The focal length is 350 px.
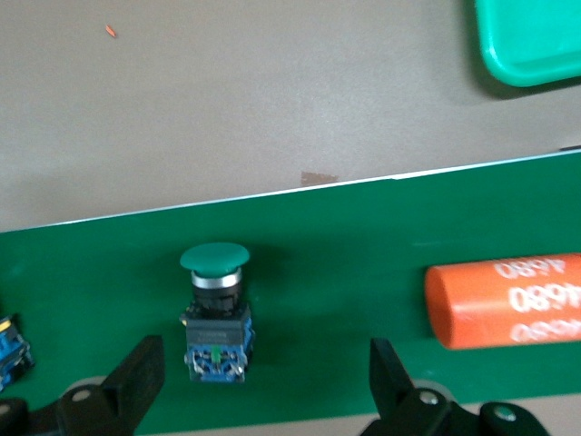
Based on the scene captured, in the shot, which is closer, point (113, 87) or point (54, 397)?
point (54, 397)

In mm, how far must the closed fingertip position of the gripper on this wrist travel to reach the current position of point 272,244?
68

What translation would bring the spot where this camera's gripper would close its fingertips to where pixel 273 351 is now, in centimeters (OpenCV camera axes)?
(-0.1, 2.5, 6.0)

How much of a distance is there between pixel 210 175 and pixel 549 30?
279mm

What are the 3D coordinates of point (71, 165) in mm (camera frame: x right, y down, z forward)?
(-186, -45, 292)

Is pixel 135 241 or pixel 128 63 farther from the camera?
pixel 128 63

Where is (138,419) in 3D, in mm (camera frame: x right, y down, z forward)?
(-56, 72, 126)

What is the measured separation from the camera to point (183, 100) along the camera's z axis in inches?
11.07

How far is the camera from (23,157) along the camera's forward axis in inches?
11.57

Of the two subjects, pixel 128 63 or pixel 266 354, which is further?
pixel 128 63

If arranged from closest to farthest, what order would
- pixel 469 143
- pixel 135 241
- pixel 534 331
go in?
1. pixel 534 331
2. pixel 135 241
3. pixel 469 143

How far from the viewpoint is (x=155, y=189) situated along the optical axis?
29.0 cm

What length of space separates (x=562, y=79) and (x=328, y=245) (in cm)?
22.2

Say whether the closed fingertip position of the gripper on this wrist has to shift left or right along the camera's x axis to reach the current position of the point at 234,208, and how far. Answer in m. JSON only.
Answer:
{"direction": "left", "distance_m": 0.024}

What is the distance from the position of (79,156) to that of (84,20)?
109 mm

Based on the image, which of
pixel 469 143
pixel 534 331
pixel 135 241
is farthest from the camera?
pixel 469 143

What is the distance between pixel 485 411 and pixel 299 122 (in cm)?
22.8

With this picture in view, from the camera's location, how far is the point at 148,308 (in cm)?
22.3

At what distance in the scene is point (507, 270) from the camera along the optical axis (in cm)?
19.4

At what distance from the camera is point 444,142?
0.890 feet

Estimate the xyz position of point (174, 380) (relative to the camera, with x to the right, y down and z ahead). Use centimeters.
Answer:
(-7.7, 10.5, 22.8)

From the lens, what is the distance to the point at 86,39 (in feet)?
0.922

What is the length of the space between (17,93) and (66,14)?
76 mm

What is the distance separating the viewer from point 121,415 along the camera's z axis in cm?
11.3

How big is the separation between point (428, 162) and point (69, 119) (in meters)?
0.294

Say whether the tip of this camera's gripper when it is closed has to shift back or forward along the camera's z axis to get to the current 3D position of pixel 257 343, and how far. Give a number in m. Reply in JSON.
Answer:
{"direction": "forward", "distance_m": 0.060}

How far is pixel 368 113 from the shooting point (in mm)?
273
